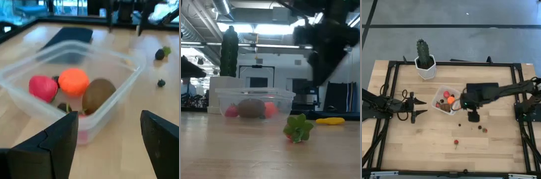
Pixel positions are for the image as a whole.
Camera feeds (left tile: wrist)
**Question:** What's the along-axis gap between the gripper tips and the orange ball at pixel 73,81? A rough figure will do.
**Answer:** 15 cm

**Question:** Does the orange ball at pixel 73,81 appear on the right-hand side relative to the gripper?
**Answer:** no

